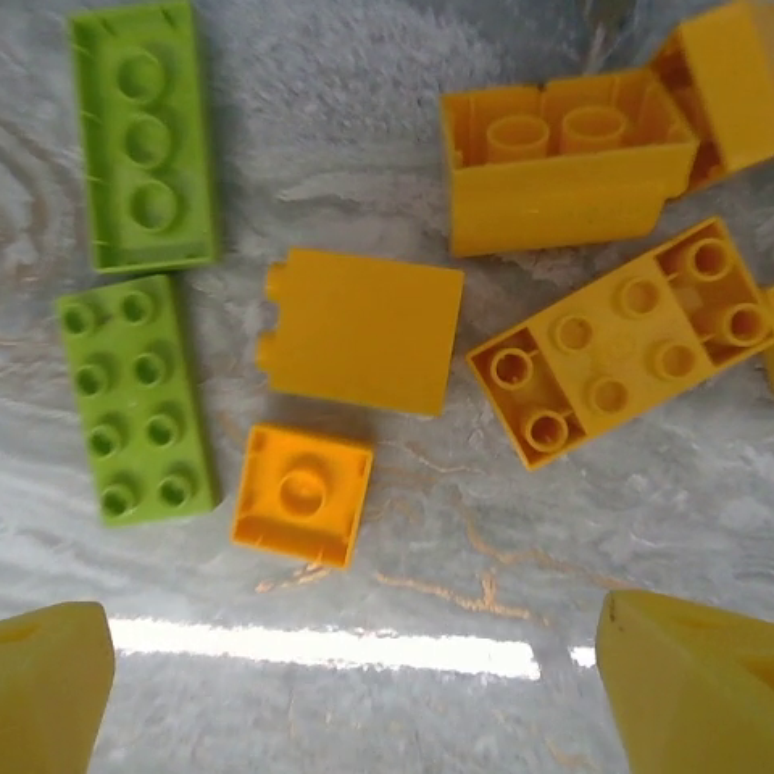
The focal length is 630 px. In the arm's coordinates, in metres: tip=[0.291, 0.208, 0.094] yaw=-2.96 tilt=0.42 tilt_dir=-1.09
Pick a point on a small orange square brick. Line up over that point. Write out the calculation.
Small orange square brick: pixel (300, 492)
Going straight down, the gripper lands at: (390, 508)
Offset right in the image ≈ -0.022 m
Offset up in the image ≈ 0.006 m
Image right, in the arm's axes = (cos(yaw), sin(yaw)) = (cos(-2.96), sin(-2.96)) = (-0.984, -0.181)
Image up, in the arm's axes = (-sin(yaw), cos(yaw)) = (0.181, -0.984)
Move = offset right × image right + offset up × image up = -0.022 × (-0.984, -0.181) + 0.006 × (0.181, -0.984) = (0.023, -0.002) m
Target = tip + move = (0.291, 0.208) + (0.023, -0.002) = (0.314, 0.206) m
Distance to move = √(0.023² + (-0.002)²) = 0.023 m
Lined up already (within 0.02 m)? 0.023 ≥ 0.02, so no
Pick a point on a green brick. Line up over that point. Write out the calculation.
Green brick: pixel (137, 402)
Going straight down, the gripper lands at: (390, 508)
Offset right in the image ≈ -0.065 m
Offset up in the image ≈ 0.030 m
Image right, in the arm's axes = (cos(yaw), sin(yaw)) = (cos(-2.96), sin(-2.96)) = (-0.984, -0.181)
Image up, in the arm's axes = (-sin(yaw), cos(yaw)) = (0.181, -0.984)
Move = offset right × image right + offset up × image up = -0.065 × (-0.984, -0.181) + 0.030 × (0.181, -0.984) = (0.069, -0.018) m
Target = tip + move = (0.291, 0.208) + (0.069, -0.018) = (0.360, 0.190) m
Distance to move = √(0.069² + (-0.018)²) = 0.071 m
Lined up already (within 0.02 m)? 0.071 ≥ 0.02, so no
